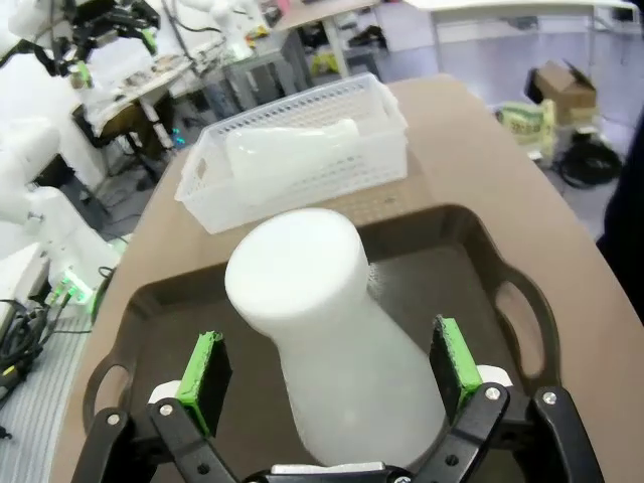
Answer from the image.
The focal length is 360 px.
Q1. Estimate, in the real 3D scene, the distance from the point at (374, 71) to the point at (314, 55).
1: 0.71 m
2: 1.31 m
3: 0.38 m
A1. 2

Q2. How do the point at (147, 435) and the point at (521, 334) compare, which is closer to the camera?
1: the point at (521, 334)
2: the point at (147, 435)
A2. 2

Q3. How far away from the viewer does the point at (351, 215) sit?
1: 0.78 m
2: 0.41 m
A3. 2

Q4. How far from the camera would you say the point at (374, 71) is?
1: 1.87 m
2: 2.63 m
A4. 2

